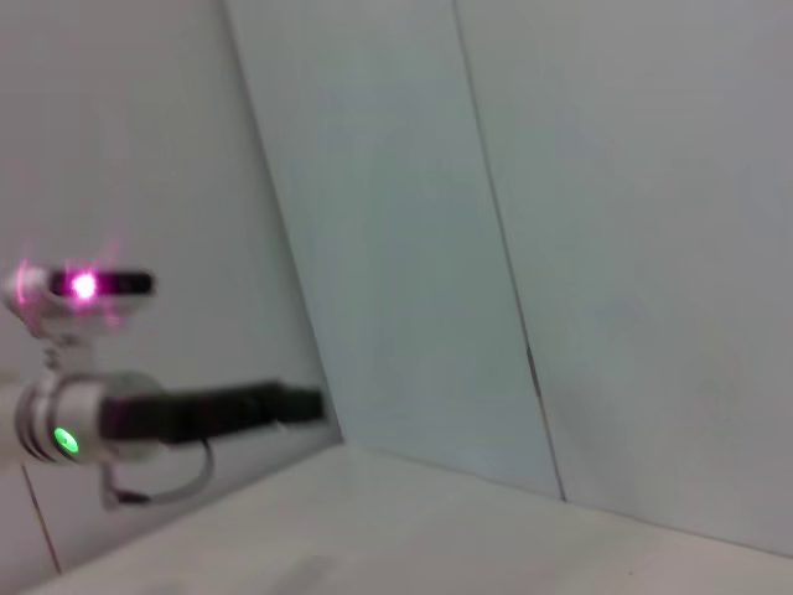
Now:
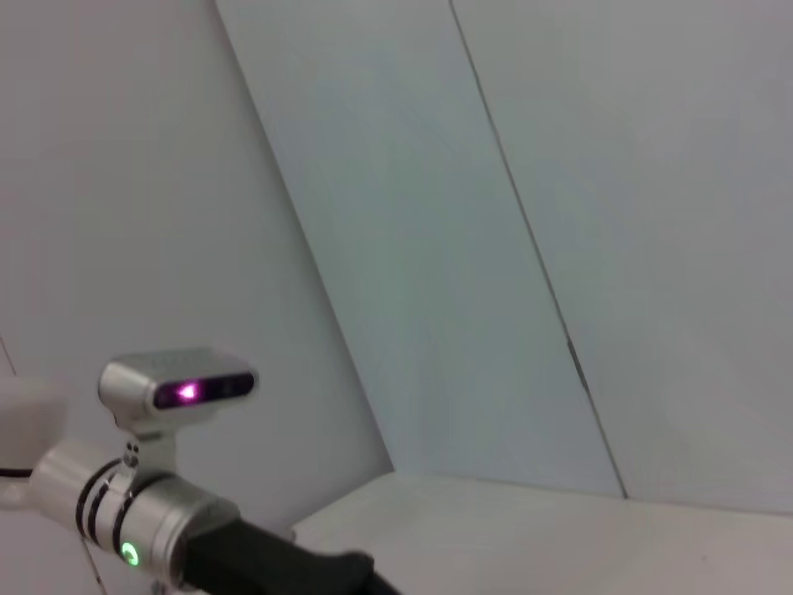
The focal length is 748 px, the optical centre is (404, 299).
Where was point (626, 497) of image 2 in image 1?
[564, 500]
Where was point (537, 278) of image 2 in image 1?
[504, 284]
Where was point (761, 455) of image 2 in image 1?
[694, 480]
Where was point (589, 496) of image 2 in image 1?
[529, 493]
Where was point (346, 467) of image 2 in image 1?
[296, 435]
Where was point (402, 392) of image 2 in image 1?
[359, 369]
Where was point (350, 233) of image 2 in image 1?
[322, 209]
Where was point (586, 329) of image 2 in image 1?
[546, 339]
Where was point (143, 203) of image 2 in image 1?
[114, 156]
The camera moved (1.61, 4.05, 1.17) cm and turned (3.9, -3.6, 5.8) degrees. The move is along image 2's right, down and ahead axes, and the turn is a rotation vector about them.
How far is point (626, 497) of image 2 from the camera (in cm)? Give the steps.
In image 1: (564, 500)
Lens distortion: small
Without the rotation = (564, 500) rotated by (-3.9, 3.6, -5.8) degrees = (641, 539)
Parallax in y = 539 - 497 = 42 px
Pixels from centre = 539 - 299 = 240 px
Depth = (focal length * move down - pixels from centre * move ahead) / parallax = (748 * 4.05 - 240 * 1.17) / 42 = (3029.4 - 280.8) / 42 = 2748.6 / 42 = 65.4 cm
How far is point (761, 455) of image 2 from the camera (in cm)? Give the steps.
In image 1: (694, 480)
Lens distortion: small
Without the rotation = (694, 480) rotated by (-3.9, 3.6, -5.8) degrees = (776, 506)
Parallax in y = 506 - 455 = 51 px
Pixels from centre = 506 - 299 = 207 px
Depth = (focal length * move down - pixels from centre * move ahead) / parallax = (748 * 4.05 - 207 * 1.17) / 51 = (3029.4 - 242.19) / 51 = 2787.21 / 51 = 54.7 cm
